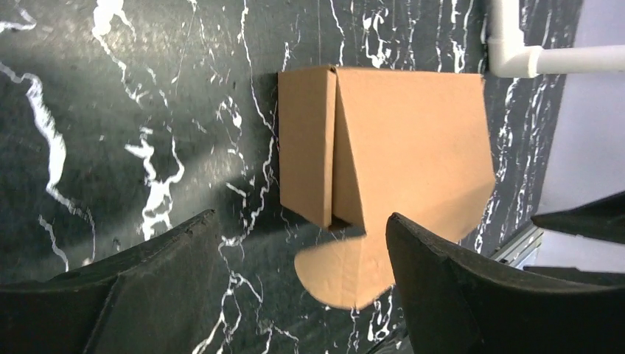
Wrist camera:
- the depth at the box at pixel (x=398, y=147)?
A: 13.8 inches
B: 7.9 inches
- B
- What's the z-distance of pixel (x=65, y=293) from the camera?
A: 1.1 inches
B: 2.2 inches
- B
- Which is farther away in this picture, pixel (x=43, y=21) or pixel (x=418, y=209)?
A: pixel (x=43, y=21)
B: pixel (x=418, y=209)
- B
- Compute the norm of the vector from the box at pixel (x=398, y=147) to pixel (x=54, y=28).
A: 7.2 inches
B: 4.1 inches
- A
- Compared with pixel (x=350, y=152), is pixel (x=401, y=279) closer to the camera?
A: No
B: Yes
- B
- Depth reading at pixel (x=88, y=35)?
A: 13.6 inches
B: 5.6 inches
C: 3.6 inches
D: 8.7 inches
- B
